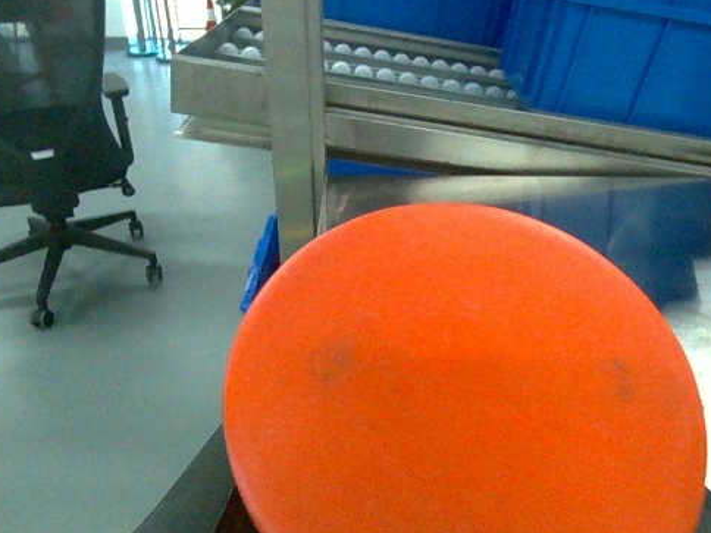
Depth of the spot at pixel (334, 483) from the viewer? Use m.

0.060

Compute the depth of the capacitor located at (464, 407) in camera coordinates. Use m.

0.061

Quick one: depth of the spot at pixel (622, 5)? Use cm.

71.2

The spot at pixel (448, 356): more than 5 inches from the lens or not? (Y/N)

N

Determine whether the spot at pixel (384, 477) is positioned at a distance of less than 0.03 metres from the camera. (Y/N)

N

